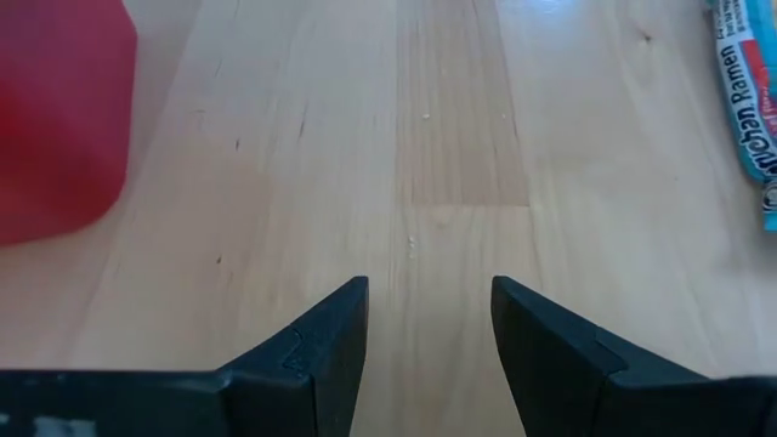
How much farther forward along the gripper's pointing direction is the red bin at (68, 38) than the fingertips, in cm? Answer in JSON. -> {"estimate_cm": 4.1}
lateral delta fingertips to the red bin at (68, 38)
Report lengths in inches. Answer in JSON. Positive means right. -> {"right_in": -4.5}
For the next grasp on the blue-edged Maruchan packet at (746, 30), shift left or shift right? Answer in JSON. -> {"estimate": "right"}
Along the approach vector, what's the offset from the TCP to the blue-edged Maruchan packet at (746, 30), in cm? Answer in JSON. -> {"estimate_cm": 7.5}
